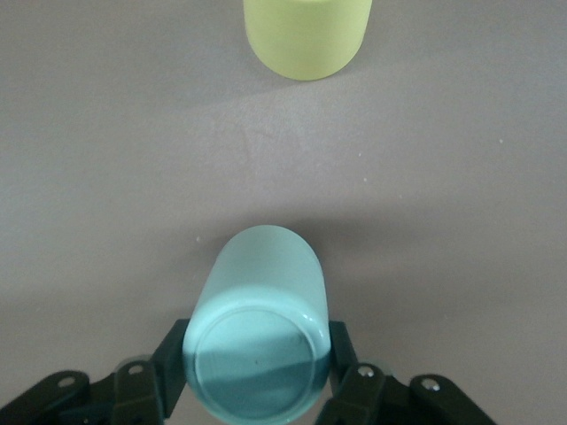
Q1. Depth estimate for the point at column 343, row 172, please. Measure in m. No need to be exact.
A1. The point at column 343, row 172 sits about 0.22m away.

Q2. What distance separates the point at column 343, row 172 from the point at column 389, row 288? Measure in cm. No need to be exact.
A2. Best guess: 8cm.

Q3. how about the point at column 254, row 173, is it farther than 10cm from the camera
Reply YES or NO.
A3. YES

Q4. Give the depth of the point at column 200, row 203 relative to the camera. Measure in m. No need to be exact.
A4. 0.22m, roughly.

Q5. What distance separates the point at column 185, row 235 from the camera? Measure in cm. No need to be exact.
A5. Maybe 23cm.

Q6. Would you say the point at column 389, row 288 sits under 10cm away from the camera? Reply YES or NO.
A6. NO

